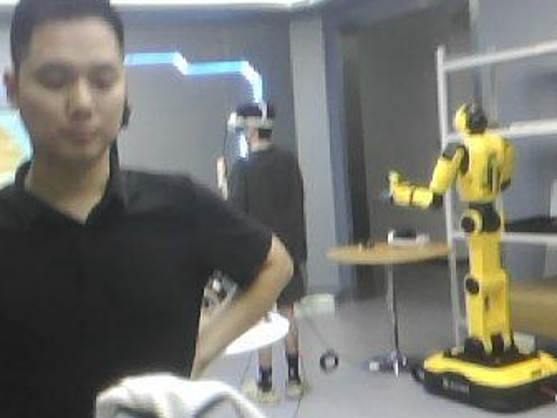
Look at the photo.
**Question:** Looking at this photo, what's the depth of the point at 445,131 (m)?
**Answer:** It's about 5.463 m away.

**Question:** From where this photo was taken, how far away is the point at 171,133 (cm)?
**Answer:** About 581.1 cm from the camera.

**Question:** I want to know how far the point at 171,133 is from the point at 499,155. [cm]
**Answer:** I get 234.1 cm.

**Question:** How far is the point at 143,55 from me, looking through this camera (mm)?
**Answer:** 5758 mm or so.

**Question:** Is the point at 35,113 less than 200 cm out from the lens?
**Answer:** yes

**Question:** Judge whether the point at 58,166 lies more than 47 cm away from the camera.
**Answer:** yes

